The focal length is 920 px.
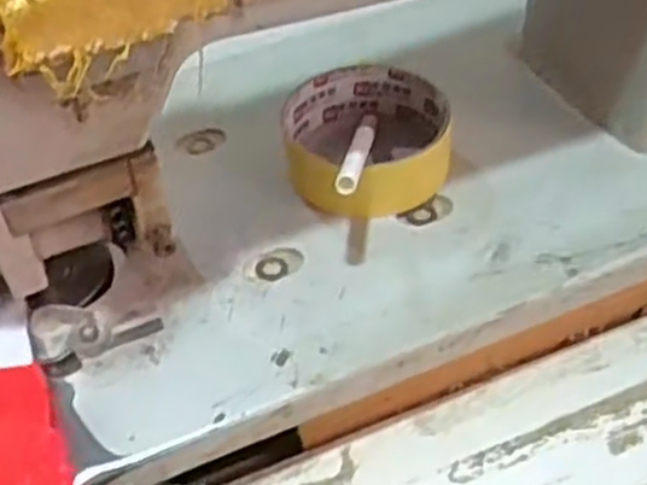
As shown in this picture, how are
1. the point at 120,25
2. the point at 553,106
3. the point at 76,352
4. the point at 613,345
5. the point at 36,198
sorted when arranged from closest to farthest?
the point at 120,25
the point at 36,198
the point at 76,352
the point at 613,345
the point at 553,106

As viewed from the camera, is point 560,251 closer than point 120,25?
No

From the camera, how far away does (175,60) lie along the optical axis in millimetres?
314

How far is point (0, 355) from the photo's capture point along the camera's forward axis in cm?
37.0

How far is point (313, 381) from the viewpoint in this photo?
1.189 feet

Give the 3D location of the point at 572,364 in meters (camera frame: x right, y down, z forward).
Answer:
(0.115, 0.057, 0.429)

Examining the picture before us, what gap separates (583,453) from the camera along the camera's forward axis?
395 mm

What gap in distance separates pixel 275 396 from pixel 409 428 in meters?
0.077

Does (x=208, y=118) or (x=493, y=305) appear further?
(x=208, y=118)

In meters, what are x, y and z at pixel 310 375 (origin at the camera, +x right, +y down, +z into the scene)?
(-0.005, 0.053, 0.364)

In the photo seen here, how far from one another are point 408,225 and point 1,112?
0.627 feet

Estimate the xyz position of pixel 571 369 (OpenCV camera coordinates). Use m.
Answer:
(0.114, 0.059, 0.428)

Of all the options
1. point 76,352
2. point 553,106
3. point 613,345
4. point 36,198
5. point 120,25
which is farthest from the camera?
point 553,106

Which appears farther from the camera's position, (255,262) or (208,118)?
(208,118)

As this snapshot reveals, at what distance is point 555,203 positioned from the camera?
0.427m

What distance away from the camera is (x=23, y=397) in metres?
0.348

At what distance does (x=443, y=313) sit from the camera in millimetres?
385

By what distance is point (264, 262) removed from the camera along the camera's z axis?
0.413 meters

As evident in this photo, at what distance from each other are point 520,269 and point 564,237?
0.028 meters

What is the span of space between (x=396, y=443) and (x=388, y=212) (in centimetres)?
10.4

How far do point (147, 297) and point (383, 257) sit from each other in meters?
0.104

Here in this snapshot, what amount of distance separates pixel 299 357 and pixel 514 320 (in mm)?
93

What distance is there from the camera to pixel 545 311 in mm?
398
